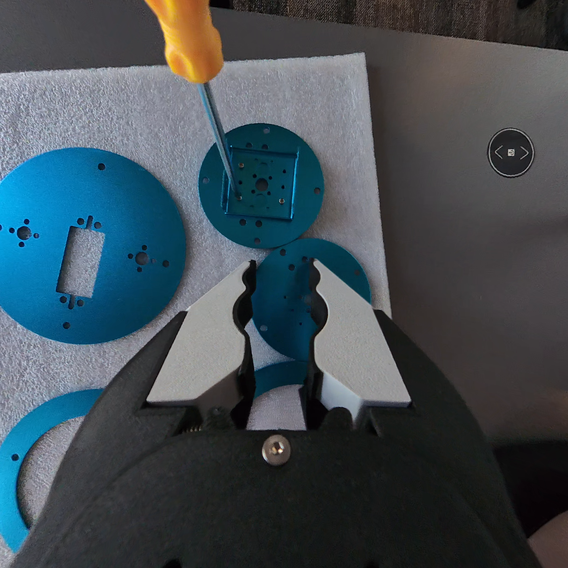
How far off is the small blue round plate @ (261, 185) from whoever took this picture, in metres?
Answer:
0.154 m
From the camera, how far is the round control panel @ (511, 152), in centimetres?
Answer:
16.9 cm
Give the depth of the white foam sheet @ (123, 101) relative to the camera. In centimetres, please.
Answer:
15.0 cm
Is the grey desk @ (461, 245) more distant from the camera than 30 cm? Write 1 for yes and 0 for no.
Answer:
0
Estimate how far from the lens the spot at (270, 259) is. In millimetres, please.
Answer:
154 mm
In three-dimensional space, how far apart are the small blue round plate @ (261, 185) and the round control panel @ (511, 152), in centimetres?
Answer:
17.9 cm
